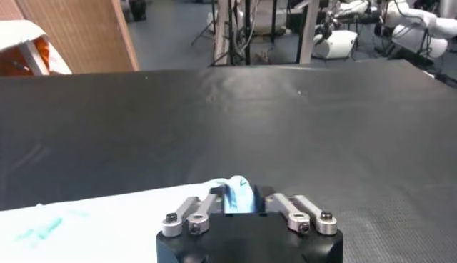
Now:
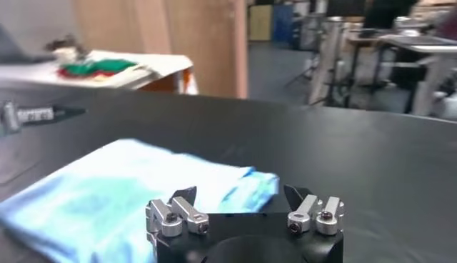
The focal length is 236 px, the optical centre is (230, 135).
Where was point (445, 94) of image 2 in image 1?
[322, 36]
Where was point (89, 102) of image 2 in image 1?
out of view
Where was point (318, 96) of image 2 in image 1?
[221, 51]
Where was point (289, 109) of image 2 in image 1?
[136, 79]
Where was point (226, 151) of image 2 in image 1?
[25, 158]
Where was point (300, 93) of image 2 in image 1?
[207, 49]
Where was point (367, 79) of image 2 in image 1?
[267, 28]
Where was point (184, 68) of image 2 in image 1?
[35, 38]
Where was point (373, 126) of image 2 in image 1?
[224, 85]
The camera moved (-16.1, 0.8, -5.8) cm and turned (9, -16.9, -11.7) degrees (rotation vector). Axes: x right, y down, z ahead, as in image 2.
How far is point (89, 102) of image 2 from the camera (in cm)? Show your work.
Same point in image 1: out of view, so can't triangulate
Depth: about 65.9 cm
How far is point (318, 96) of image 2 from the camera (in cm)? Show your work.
Same point in image 1: (221, 51)
Lens distortion: small
Corrected for the turn = (221, 51) rotated by (-9, 16.9, 11.7) degrees = (304, 95)
Disparity in x = 304 - 318 = -14 px
Pixels from centre = 304 - 230 = 74 px
Depth = (focal length * move right - pixels from centre * move ahead) / disparity = (236 * (-16.1) - 74 * (-5.8)) / (-14) = (-3799.6 - (-429.2)) / (-14) = -3370.4 / (-14) = 240.7 cm
